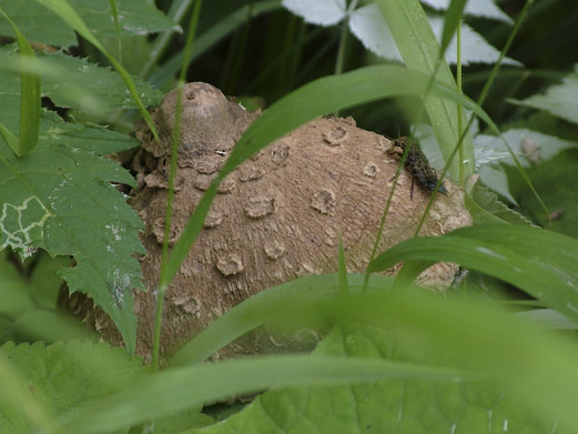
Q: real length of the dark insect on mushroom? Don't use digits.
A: twenty millimetres
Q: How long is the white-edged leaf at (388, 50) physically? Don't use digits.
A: fifty-seven millimetres
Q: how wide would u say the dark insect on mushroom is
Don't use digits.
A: six millimetres
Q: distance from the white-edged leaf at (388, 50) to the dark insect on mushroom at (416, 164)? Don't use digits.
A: fifty millimetres
